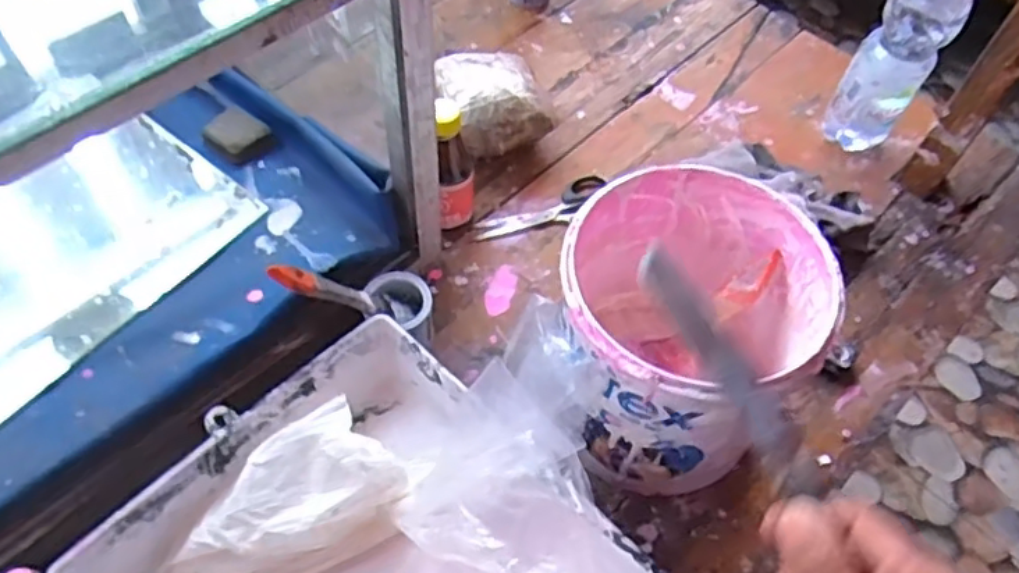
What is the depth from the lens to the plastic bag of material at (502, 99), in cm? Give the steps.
Edge pixels: (455, 52), (510, 151)
Actual size parallel to the image plane ≈ 11.5 cm
Apparent size = sqrt((510 - 455)^2 + (151 - 52)^2) = 113 px
Focal length ≈ 780 px
Depth = focal length * actual size / apparent size = 780 * 11.5 / 113 = 79.4 cm
